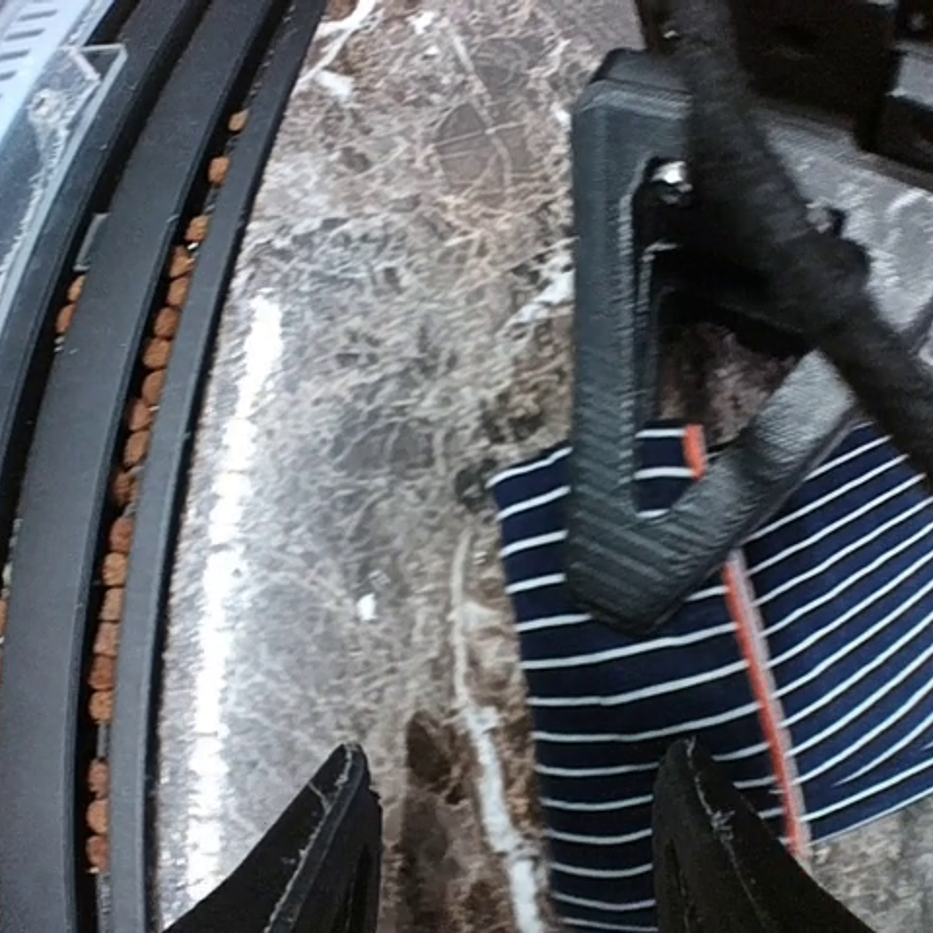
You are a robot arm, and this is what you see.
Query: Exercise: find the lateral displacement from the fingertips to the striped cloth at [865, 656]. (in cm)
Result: Right by 7.9 cm.
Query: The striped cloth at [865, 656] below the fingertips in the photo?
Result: No.
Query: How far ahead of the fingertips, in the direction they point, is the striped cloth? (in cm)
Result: Roughly 3.8 cm.
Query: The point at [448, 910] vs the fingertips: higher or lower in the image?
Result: Lower.
